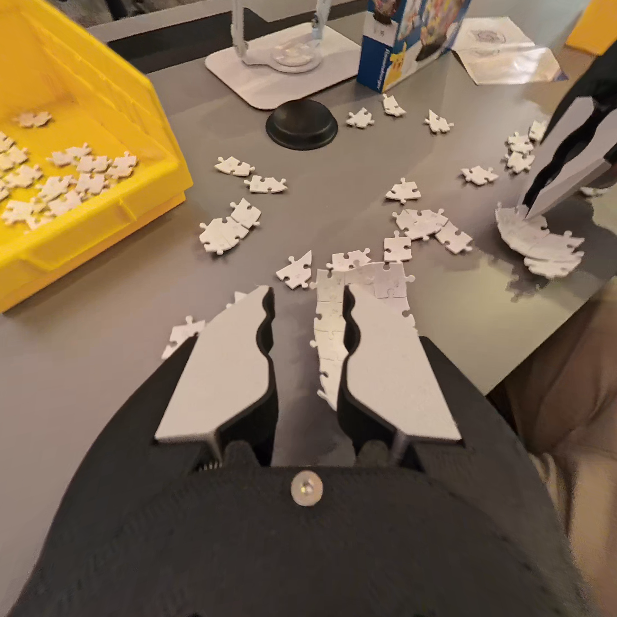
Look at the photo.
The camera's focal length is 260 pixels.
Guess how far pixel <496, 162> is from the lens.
31.3 cm
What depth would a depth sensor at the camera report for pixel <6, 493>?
17.1 cm
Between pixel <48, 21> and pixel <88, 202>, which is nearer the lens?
pixel <88, 202>
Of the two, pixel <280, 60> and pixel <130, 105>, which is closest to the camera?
pixel <130, 105>
